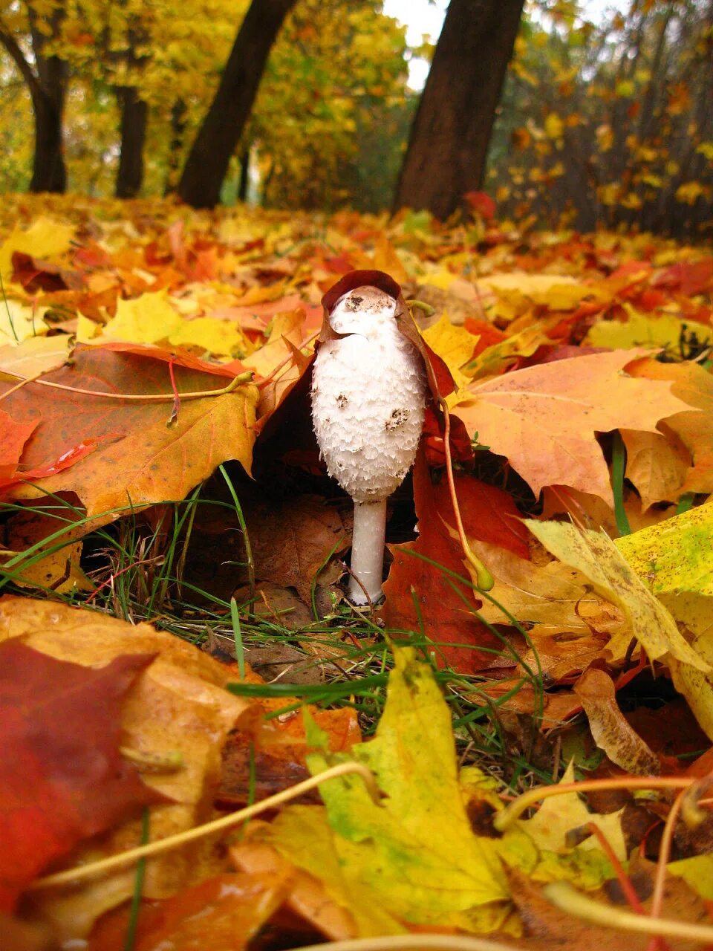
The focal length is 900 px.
From the viewpoint of this photo, the mushroom at <366, 411> is 13 in away.
Seen from the camera, the leaf stem at <206, 828> lies at a depth of 9 in.
Taking depth into account, the brown leaf at <564, 417> and the leaf stem at <206, 828> are 9 in apart.
In this photo, of point <677, 546> and the maple leaf at <405, 822>, the one closer to the camera is the maple leaf at <405, 822>.
From the viewpoint of this photo, the red maple leaf at <444, 567> is 14 in away.
The nearer to the camera, of point <552, 766> and the brown leaf at <564, 417>, is point <552, 766>.
